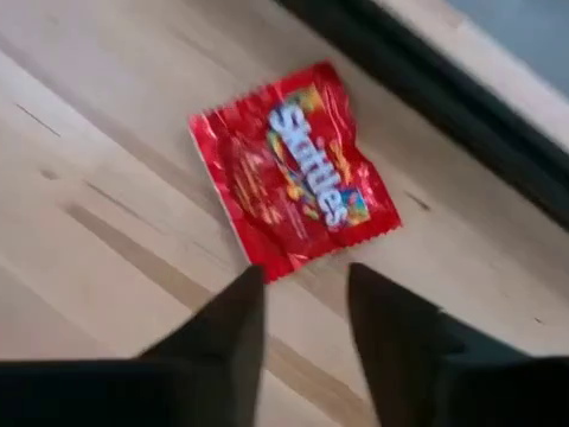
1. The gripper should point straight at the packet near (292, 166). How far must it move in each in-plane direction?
left 0.1 inches; up 0.6 inches
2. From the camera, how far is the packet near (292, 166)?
6.8 inches
